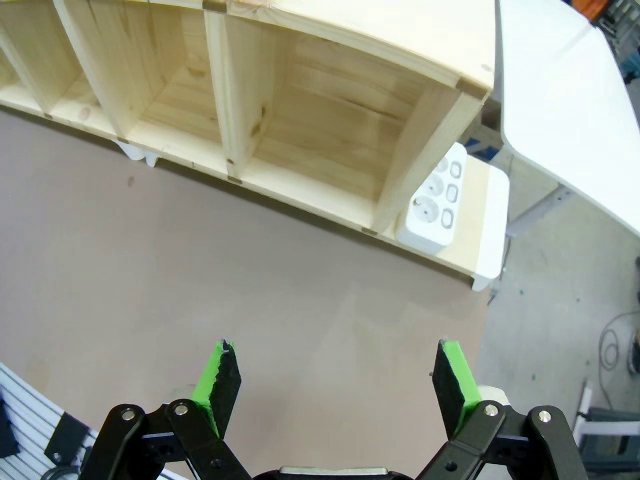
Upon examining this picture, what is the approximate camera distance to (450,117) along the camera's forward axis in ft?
0.808

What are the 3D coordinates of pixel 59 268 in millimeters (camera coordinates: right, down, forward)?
(-398, 31, 442)

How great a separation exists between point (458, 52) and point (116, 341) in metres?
0.503

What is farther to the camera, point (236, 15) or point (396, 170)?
point (396, 170)

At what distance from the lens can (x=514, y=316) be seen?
1.514 m

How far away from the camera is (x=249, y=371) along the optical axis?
0.443m

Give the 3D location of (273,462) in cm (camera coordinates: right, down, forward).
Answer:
(-6.6, 27.5, 40.7)

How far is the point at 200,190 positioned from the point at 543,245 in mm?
1775

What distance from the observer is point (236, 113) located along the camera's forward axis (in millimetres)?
354

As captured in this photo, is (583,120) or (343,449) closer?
(343,449)

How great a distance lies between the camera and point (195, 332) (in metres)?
0.448

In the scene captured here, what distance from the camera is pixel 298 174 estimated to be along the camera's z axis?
46.5 cm

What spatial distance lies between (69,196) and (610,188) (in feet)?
3.751

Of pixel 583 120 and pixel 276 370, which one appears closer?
pixel 276 370

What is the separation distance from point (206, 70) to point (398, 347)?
0.509 m

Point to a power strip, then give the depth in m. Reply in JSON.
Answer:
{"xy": [440, 200], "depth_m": 0.466}

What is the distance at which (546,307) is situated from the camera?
1.560 metres

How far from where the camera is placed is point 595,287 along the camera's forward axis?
1667 millimetres
